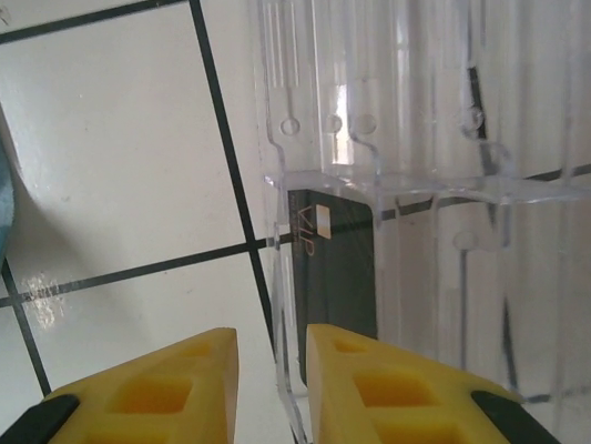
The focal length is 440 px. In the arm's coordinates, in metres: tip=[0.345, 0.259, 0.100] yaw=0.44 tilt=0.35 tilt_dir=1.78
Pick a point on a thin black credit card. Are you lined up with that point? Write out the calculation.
Thin black credit card: pixel (323, 282)
Where the gripper would land: (252, 245)
Error right in the image ≈ 0.029 m
Error up in the image ≈ -0.016 m
Image right, in the arm's axes = (cos(yaw), sin(yaw)) = (cos(0.44), sin(0.44)) = (0.905, 0.426)
Image up, in the arm's axes = (-sin(yaw), cos(yaw)) = (-0.426, 0.905)
Move = error right × image right + error up × image up = 0.029 × (0.905, 0.426) + (-0.016) × (-0.426, 0.905) = (0.033, -0.002) m
Goal = tip + move = (0.345, 0.259) + (0.033, -0.002) = (0.378, 0.257) m
Distance to move = √(0.033² + (-0.002)²) = 0.033 m
Lined up (within 0.02 m)? 0.033 ≥ 0.02, so no
